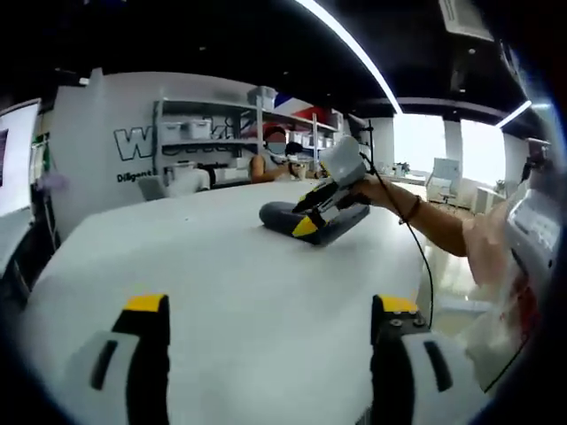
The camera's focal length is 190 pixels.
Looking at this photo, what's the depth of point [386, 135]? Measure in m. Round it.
4.85 metres.

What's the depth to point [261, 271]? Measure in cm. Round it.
27 centimetres.

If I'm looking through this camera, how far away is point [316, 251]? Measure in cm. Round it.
33 centimetres.

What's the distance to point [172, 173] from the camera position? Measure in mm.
2099 millimetres.

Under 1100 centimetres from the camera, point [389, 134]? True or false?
True.

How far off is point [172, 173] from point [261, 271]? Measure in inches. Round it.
92 inches.

